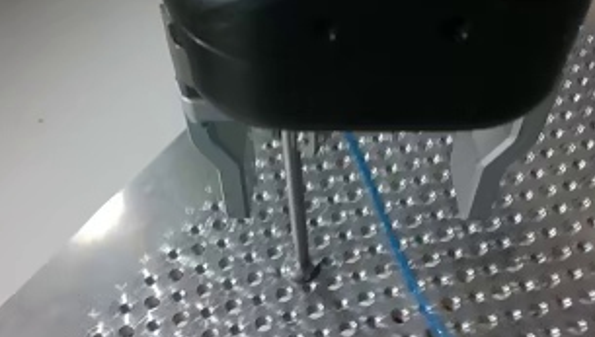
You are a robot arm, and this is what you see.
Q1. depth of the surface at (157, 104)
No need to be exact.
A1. about 1.5 meters

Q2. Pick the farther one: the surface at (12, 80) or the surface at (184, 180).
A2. the surface at (12, 80)

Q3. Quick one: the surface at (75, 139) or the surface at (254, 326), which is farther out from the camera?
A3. the surface at (75, 139)

